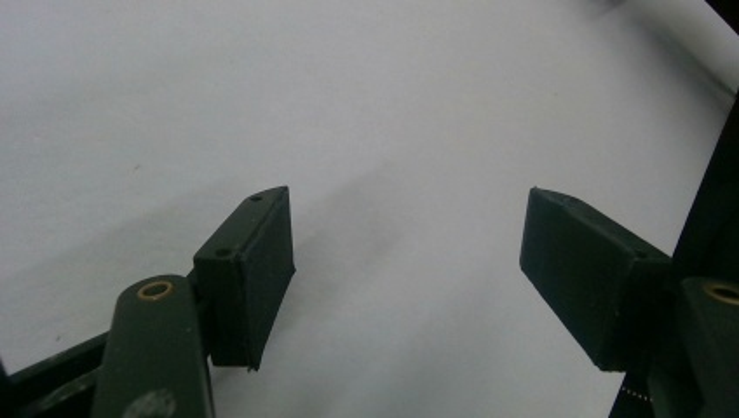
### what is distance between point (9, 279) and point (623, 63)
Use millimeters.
374 millimeters

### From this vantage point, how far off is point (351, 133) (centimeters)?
16.4 centimeters

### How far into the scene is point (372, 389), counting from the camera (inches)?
5.0 inches

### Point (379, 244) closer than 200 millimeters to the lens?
Yes

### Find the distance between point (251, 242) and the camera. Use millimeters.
72 millimeters

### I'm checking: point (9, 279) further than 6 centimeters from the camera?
Yes

